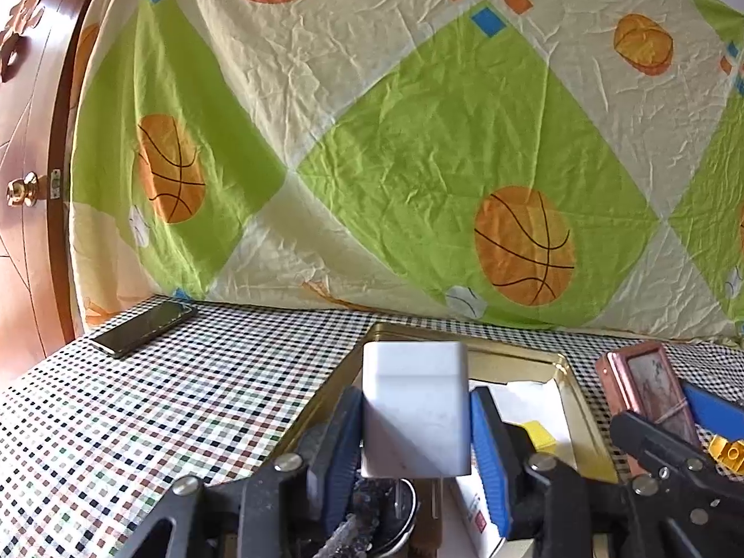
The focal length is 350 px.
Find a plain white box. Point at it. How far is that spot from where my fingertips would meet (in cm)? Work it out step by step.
Where the fingertips would meet: at (414, 398), depth ≈ 13.1 cm
Plain white box: at (414, 385), depth ≈ 11.5 cm
Forward = object depth − fingertip depth = 11.5 − 13.1 = -1.6 cm
Right of the fingertips ≈ 0.0 cm
Down from the fingertips ≈ -0.9 cm
Straight-line distance = √(forward² + right² + down²) = √((-1.6)² + 0.0² + (-0.9)²) = 1.8 cm
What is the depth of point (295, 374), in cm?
33.5
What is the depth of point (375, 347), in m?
0.120
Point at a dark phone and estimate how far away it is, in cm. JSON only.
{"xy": [146, 325], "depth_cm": 35.7}
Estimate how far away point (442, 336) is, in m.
0.347
